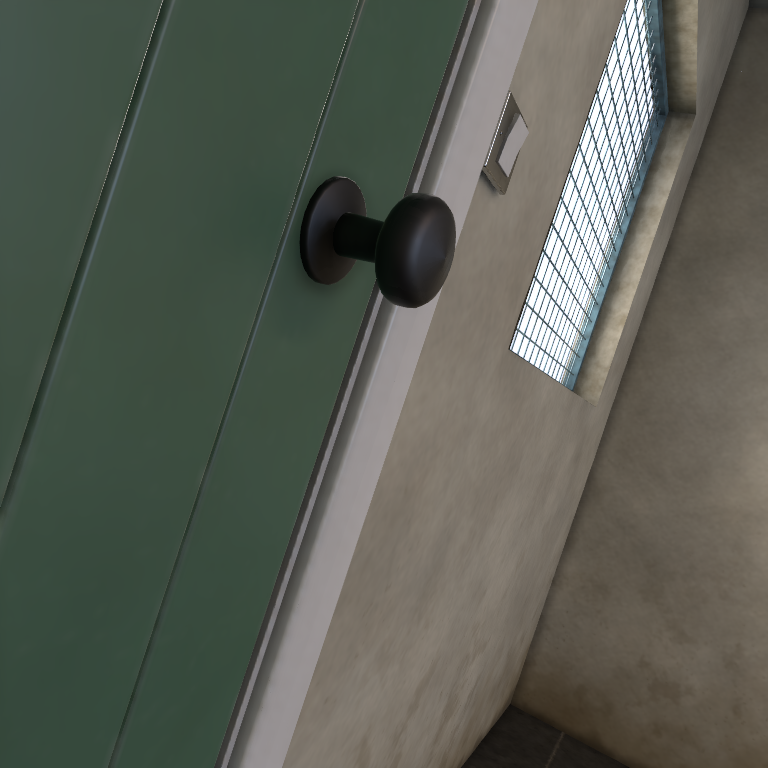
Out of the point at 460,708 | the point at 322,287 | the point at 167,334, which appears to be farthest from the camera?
the point at 460,708

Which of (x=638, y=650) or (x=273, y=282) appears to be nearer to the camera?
(x=273, y=282)

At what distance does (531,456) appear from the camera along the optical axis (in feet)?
4.64

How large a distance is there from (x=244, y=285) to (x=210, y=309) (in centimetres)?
2.2

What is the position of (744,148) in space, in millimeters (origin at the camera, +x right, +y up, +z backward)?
(1189, 776, -2223)

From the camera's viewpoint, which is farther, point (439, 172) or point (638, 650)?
point (638, 650)

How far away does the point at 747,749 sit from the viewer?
2.03m

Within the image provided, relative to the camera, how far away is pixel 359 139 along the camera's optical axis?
0.34m

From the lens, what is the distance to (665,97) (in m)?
1.89

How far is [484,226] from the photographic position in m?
0.80

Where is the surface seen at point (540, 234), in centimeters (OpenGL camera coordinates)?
(23.3, 22.3, -100.4)

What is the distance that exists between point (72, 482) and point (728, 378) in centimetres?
227.5

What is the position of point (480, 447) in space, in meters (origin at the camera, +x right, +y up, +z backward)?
(0.153, -0.100, -1.067)

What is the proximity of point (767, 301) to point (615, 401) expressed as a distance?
0.56 m

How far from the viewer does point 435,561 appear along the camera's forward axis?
1037 millimetres

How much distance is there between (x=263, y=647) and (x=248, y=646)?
15 millimetres

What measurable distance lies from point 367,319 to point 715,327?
2108 mm

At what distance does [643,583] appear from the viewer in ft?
7.21

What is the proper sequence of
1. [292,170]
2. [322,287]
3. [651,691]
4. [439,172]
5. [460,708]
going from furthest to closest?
[651,691] → [460,708] → [439,172] → [322,287] → [292,170]

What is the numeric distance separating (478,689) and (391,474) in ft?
3.80

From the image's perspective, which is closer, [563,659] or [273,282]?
[273,282]

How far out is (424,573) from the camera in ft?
3.30

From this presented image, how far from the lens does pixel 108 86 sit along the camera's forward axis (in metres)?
0.21
